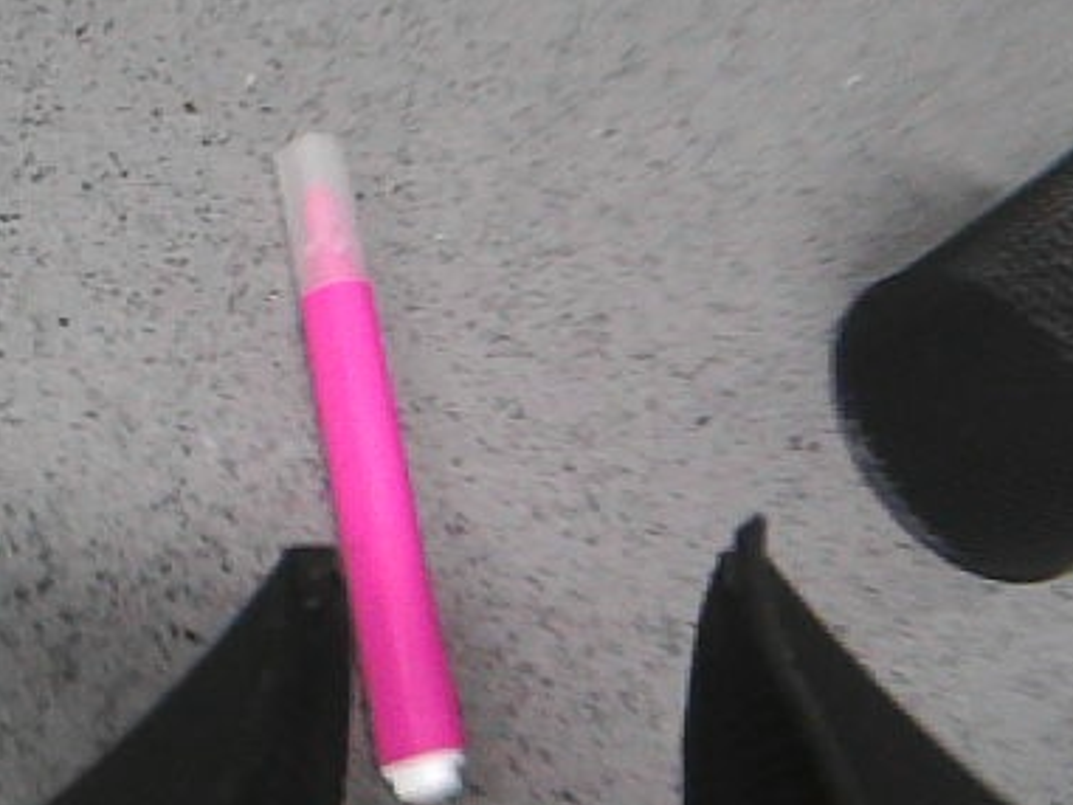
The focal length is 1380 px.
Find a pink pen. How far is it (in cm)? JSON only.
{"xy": [409, 688], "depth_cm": 25.0}
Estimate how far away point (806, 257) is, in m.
0.353
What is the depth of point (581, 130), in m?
0.344
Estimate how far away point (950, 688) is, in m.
0.310
